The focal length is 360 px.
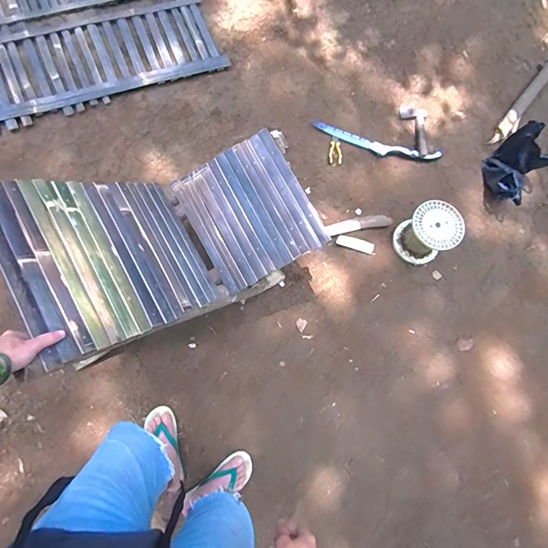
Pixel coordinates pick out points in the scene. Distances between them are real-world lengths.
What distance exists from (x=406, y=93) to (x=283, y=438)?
5.176 feet

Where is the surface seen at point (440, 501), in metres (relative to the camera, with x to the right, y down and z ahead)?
(0.603, 0.824, 1.311)

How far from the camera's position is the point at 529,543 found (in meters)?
1.28

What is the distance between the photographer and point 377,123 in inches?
62.87

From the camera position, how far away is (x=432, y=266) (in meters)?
1.51

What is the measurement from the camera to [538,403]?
57.34 inches

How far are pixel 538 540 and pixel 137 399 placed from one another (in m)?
1.51

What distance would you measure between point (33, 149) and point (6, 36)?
503 mm

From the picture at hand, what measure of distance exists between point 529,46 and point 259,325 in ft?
6.42

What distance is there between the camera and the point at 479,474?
134.0 centimetres

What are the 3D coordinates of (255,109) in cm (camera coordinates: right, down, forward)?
(-8.1, -70.4, 154.4)

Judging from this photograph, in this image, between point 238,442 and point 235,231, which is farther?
point 238,442

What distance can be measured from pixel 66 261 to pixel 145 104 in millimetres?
991

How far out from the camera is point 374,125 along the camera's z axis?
1594 millimetres

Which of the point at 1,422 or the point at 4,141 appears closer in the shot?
the point at 1,422

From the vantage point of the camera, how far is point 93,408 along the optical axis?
124.9 cm

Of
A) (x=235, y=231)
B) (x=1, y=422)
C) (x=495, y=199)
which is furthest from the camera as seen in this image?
(x=495, y=199)

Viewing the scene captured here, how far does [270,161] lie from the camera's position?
1.09 meters

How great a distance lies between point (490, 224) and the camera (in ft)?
5.21

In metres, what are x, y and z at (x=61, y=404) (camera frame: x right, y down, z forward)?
(-0.729, 0.449, 1.243)

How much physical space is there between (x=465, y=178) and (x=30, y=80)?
1859 mm

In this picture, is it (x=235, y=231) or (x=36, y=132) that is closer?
(x=235, y=231)

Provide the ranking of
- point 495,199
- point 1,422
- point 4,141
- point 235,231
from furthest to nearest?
point 495,199 > point 4,141 > point 1,422 > point 235,231
